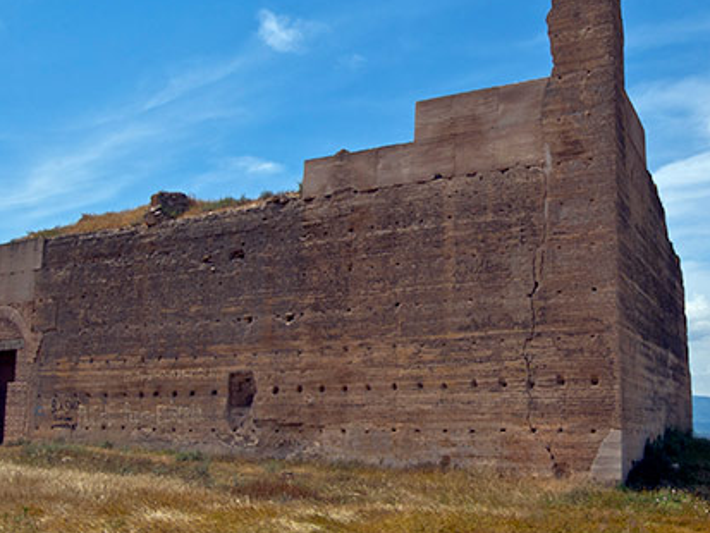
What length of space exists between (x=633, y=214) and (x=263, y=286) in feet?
24.7

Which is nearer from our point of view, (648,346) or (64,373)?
(648,346)

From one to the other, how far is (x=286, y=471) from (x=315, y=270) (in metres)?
3.98

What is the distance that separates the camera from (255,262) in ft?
63.2

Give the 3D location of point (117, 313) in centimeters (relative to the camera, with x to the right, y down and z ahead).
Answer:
(-522, 104, 2154)

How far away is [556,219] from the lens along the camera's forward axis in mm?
15273

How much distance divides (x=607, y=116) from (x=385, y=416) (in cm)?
660

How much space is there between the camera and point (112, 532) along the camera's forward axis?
9.30m

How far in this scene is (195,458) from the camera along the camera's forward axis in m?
18.5

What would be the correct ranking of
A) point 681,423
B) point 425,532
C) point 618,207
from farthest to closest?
point 681,423, point 618,207, point 425,532

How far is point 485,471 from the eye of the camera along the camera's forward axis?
15163mm

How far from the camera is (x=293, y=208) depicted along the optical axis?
1896 centimetres

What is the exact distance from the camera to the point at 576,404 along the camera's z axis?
47.6 feet

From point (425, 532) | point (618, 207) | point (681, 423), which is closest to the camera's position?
point (425, 532)

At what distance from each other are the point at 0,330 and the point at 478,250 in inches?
532

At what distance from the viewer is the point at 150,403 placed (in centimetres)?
2044

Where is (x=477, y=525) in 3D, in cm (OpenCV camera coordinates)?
(139, 292, 1041)

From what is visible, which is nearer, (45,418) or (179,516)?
(179,516)

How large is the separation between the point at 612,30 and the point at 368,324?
6887mm

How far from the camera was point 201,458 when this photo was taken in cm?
1850

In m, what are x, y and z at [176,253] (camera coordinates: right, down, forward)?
(-3.83, -0.30, 20.78)

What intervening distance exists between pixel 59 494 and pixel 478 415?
667 cm

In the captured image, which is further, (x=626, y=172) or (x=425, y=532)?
(x=626, y=172)
